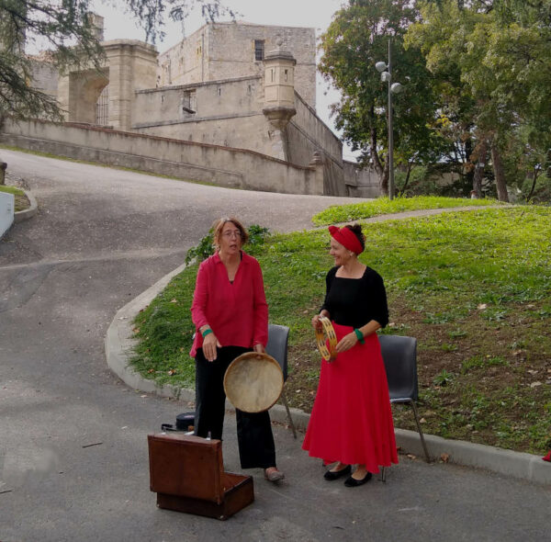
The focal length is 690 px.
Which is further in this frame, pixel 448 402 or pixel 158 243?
pixel 158 243

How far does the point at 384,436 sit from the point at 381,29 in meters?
36.5

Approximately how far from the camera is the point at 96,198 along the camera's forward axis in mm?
20719

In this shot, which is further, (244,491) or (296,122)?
(296,122)

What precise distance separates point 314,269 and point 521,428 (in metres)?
6.26

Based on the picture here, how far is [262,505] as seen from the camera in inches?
183

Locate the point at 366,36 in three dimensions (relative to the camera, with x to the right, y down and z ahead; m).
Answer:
(4.99, -12.82, 37.72)

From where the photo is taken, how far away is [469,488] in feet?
16.4

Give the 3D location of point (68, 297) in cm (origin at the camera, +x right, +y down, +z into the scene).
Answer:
(-367, 46, 1224)

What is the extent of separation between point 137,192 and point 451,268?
44.7ft

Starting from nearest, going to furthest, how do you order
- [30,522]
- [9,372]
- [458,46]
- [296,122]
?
[30,522], [9,372], [458,46], [296,122]

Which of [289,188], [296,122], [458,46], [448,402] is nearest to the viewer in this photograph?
[448,402]

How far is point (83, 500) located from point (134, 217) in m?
14.6

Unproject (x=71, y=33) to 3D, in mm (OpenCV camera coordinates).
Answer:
(-4932, -5730, 16656)

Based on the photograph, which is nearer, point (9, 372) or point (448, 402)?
point (448, 402)

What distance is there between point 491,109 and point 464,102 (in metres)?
20.3

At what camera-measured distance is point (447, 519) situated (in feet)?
14.5

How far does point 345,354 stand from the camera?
16.9 ft

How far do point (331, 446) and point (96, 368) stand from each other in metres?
4.67

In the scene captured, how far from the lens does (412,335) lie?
8.35 m

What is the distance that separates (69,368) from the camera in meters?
8.85

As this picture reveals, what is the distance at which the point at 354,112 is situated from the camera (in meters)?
41.2

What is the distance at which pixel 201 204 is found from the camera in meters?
21.0
